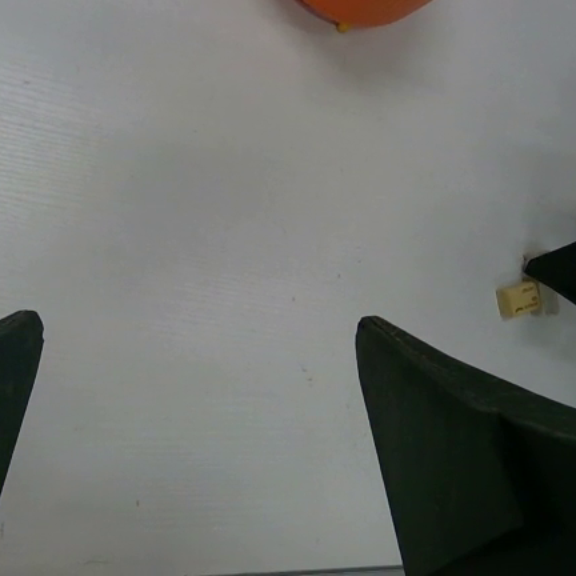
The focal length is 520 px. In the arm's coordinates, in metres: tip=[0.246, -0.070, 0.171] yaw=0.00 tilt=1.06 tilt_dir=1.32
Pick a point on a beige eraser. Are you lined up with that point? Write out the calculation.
Beige eraser: pixel (520, 299)
Spot straight below the gripper: (93, 324)
Gap right in the picture ~ 0.331 m
Gap up in the picture ~ 0.021 m
Picture right, in the arm's axes = (cos(yaw), sin(yaw)) = (cos(0.00), sin(0.00)) = (1.000, 0.000)
Picture up, in the arm's axes = (-sin(yaw), cos(yaw)) = (0.000, 1.000)
Move = gap right * picture right + gap up * picture up = 0.331 * (1.000, 0.000) + 0.021 * (0.000, 1.000) = (0.331, 0.021) m
New position = tip + move = (0.246, -0.070) + (0.331, 0.021) = (0.577, -0.049) m
Length of the move = sqrt(0.331**2 + 0.021**2) = 0.332 m
Lined up (within 0.02 m)? 0.332 >= 0.02, so no
